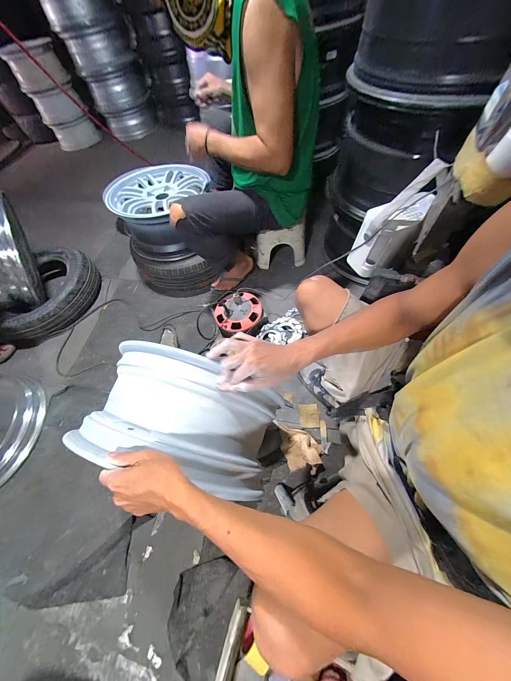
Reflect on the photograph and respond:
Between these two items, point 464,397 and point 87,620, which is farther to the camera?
point 87,620

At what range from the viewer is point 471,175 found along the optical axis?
1.243 ft

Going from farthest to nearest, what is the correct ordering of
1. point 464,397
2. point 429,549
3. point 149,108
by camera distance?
point 149,108, point 429,549, point 464,397

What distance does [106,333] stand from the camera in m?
1.00

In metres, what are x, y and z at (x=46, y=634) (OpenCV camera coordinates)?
(-0.543, 0.765, 0.566)

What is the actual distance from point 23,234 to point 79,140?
93.9 cm

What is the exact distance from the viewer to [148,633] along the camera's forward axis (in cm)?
55.8

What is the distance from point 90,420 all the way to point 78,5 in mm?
1933

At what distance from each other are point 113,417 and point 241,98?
31.19 inches

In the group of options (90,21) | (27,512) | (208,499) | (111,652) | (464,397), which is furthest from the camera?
(90,21)

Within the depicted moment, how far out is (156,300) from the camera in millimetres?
1065

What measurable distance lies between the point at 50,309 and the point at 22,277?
5.77 inches

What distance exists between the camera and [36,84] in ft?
4.04

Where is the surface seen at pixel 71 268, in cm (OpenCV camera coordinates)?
(-84.2, -33.1, 99.3)

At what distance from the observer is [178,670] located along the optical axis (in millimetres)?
519

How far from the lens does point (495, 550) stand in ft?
0.58

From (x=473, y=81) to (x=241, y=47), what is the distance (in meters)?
0.47

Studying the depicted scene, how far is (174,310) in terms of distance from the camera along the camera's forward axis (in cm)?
104.6

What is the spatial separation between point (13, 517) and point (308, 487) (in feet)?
3.05

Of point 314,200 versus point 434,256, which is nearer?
point 434,256

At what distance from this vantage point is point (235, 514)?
0.913 ft

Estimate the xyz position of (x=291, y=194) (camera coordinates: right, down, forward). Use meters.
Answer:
(0.125, -0.510, 0.757)

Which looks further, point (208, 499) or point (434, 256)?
point (434, 256)
